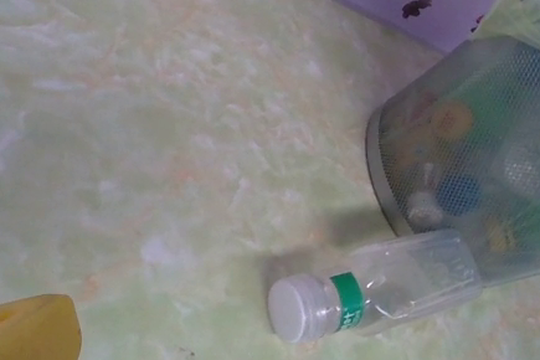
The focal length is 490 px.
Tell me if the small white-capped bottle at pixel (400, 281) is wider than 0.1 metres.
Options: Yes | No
No
